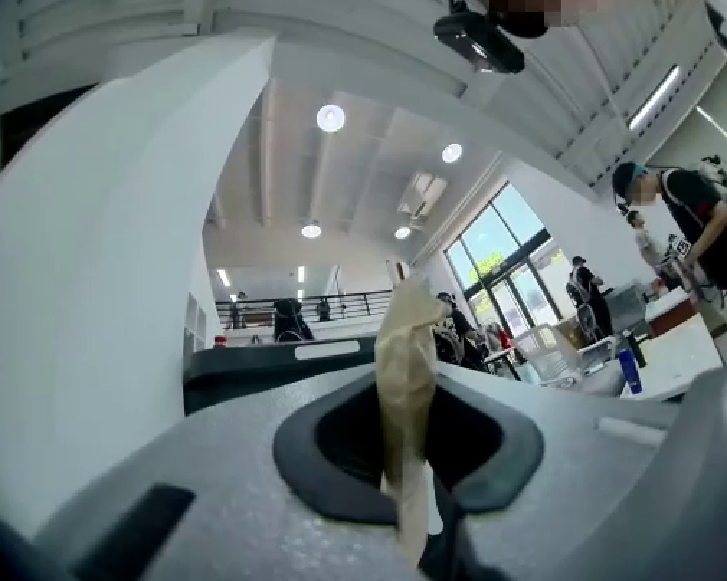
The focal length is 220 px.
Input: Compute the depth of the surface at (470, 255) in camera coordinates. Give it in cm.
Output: approximately 580.1cm
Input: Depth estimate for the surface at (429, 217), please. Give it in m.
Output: approximately 6.181m
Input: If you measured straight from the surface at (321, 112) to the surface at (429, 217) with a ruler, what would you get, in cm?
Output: approximately 436.3cm
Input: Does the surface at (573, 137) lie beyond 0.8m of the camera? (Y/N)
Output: Y
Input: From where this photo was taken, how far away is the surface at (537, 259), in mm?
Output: approximately 4108mm
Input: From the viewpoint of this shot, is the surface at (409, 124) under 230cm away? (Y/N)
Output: N
